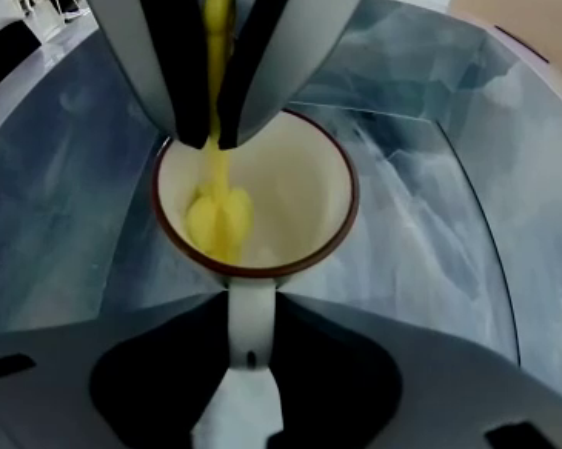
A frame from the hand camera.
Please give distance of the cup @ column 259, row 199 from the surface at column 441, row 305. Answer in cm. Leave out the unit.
16.7
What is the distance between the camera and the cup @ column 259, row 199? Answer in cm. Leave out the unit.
11.8
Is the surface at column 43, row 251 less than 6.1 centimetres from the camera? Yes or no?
No.
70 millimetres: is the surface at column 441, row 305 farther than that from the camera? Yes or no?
Yes.
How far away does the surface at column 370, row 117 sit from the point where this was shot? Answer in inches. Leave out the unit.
9.9
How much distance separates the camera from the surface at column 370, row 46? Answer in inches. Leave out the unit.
7.1
